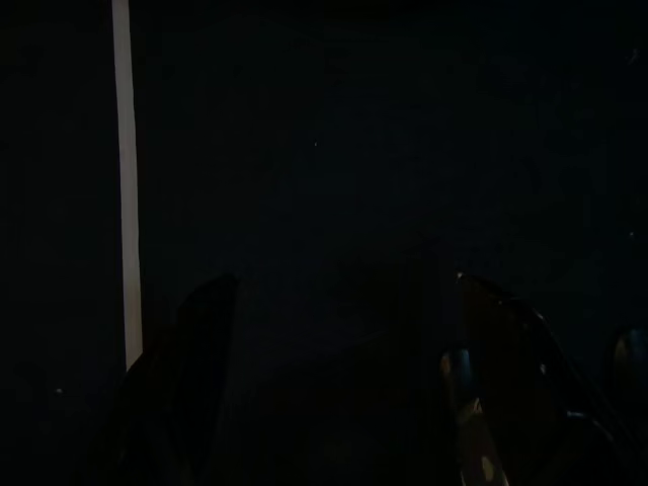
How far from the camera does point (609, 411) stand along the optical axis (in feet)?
0.209

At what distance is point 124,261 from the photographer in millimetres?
718

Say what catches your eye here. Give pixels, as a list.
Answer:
- white strip (124, 182)

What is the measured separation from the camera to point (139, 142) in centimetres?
72.2
